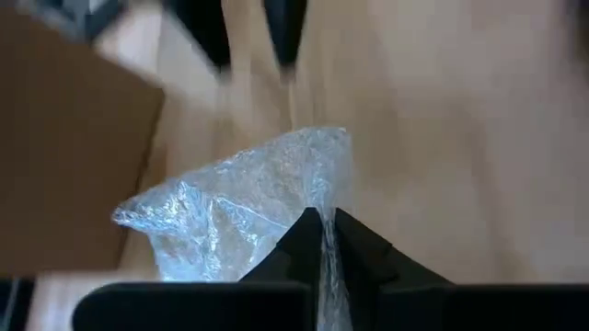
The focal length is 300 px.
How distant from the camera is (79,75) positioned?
331mm

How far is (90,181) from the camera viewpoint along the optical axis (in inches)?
13.52

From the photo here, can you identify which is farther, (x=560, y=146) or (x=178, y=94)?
(x=178, y=94)

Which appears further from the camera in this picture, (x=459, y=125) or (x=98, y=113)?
(x=98, y=113)

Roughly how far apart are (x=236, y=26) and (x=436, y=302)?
43.2 centimetres

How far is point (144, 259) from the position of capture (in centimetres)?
35.5

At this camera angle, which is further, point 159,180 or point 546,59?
point 159,180

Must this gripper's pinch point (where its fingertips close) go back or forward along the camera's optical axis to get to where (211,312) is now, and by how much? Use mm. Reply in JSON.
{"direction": "back", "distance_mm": 74}

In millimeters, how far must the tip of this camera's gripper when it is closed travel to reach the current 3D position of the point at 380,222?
128

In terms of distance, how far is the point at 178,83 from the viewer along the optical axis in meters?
0.441

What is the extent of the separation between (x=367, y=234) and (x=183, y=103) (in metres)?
0.397

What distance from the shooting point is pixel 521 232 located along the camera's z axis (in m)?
0.177

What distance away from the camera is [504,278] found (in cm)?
17.6

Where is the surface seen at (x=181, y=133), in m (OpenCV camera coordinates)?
(-0.155, -0.047, 0.400)

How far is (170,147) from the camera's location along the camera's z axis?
0.404 meters

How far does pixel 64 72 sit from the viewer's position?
318mm

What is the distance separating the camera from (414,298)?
0.145ft

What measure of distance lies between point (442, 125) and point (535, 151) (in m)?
0.058

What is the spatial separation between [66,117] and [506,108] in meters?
0.412

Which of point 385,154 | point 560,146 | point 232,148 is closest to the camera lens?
point 560,146

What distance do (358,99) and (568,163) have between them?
15.1 centimetres

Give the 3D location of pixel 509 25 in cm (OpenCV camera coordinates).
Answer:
(15.4, -10.4, 21.4)

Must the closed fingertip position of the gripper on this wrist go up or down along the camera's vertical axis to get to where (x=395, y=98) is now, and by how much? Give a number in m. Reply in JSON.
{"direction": "up", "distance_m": 0.077}

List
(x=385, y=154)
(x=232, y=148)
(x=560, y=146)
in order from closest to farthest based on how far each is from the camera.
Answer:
(x=560, y=146) → (x=385, y=154) → (x=232, y=148)

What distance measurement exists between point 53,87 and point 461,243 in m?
0.404

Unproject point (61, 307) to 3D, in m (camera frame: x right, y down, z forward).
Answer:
(-0.351, 0.207, 0.438)

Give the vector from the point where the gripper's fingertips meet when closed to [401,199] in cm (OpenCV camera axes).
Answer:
(6.8, 0.4, 11.2)
